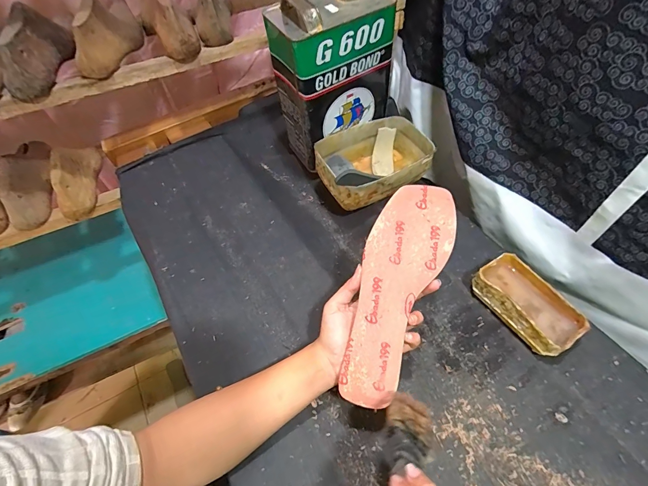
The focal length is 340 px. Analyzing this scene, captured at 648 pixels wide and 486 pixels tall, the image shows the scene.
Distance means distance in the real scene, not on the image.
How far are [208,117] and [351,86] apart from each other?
1.147 feet

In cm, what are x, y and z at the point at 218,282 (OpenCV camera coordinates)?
(-15.5, 5.8, 49.6)

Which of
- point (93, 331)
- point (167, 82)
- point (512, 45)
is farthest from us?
point (167, 82)

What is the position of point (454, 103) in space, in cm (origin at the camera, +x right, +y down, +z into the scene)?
(24.3, -26.0, 62.7)

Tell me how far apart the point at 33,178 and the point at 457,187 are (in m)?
0.872

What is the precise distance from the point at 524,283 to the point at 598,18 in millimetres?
336

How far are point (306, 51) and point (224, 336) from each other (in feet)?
1.272

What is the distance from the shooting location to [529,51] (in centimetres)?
51.3

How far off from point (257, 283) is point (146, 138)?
417 millimetres

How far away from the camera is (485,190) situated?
0.656m

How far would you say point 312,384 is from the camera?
35.3cm

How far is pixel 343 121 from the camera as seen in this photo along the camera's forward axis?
0.556m

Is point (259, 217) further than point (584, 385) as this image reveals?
Yes

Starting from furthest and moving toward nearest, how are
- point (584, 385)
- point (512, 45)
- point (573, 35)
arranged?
point (512, 45)
point (573, 35)
point (584, 385)

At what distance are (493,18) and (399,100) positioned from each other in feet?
0.937

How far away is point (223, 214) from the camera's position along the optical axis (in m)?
0.567

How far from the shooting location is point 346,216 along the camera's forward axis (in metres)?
0.591

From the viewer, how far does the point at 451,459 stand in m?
0.360

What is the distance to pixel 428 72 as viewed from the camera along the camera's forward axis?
0.729m

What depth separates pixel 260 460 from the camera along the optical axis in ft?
1.195

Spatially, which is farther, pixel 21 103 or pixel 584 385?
pixel 21 103

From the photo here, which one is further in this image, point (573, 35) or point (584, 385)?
point (573, 35)

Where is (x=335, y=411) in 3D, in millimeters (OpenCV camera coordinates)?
(13, 197, 394)
